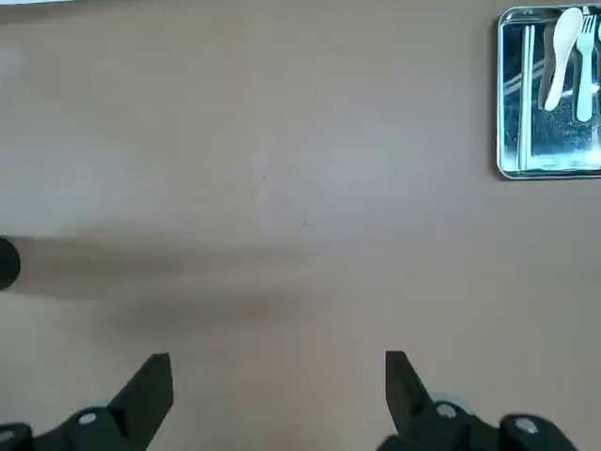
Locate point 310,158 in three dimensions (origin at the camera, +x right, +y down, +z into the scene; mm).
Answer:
(14, -111, 589)

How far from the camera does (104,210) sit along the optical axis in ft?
1.98

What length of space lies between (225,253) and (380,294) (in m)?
0.27

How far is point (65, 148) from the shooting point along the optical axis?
0.60 meters

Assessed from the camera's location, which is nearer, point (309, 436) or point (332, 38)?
point (332, 38)

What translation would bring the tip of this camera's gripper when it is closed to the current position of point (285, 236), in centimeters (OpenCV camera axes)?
(-1.7, -4.0, 44.3)

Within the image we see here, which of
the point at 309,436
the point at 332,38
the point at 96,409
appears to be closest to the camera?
the point at 96,409

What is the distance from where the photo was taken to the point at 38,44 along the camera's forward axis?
0.59 metres

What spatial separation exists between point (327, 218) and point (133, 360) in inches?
16.09

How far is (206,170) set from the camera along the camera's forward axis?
0.59 meters

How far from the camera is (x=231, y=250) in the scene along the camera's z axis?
602mm

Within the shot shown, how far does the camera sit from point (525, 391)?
606 millimetres

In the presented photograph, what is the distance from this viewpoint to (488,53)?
0.57m

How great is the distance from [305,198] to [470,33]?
36.9 centimetres

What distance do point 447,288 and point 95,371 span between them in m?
0.61

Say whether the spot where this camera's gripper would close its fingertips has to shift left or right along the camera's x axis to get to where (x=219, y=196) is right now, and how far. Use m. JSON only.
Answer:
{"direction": "left", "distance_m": 0.127}

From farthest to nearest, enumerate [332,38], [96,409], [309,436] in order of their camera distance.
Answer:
[309,436] → [332,38] → [96,409]

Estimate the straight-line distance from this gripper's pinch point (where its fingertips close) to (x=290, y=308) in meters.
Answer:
0.46

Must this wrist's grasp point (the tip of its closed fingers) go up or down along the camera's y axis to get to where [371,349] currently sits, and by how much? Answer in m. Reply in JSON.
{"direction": "down", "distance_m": 0.149}

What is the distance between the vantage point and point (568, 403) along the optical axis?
1.986 ft

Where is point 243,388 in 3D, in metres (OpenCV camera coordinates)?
(-0.099, 0.275, 0.616)

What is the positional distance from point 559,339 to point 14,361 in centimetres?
92.4

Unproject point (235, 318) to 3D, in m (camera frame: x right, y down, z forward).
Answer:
(-0.111, 0.154, 0.609)

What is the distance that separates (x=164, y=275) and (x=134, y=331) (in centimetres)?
11.0

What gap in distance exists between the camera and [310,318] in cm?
60.6

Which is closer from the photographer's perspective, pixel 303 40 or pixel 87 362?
pixel 303 40
